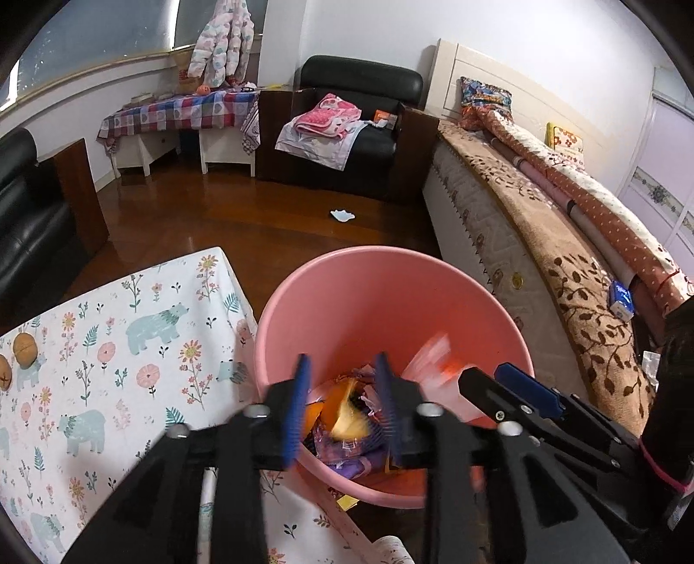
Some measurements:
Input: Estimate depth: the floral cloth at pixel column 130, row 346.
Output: 17.4 cm.
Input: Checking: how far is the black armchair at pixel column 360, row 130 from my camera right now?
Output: 116.8 cm.
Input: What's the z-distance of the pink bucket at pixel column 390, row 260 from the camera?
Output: 25.7 cm.
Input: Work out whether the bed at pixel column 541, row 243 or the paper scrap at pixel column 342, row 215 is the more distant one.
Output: The paper scrap.
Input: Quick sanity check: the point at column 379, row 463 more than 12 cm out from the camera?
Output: Yes.
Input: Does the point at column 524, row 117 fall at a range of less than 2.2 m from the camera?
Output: Yes.
